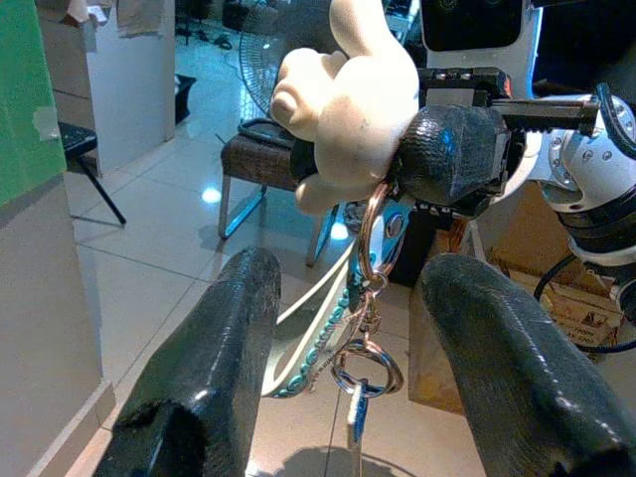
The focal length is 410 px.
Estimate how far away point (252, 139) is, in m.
1.17
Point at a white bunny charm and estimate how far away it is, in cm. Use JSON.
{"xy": [359, 134], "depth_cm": 10.7}
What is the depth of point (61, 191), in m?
0.62
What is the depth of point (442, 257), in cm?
10.0
